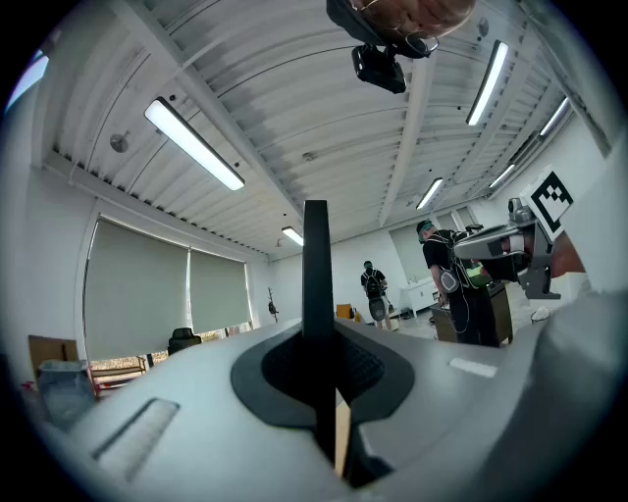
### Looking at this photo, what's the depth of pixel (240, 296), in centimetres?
317.5

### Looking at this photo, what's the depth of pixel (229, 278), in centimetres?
298.2

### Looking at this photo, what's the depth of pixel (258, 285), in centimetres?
368.4

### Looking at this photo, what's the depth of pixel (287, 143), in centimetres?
136.1

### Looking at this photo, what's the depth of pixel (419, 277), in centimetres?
358.9

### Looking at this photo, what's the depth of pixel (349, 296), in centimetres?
383.7

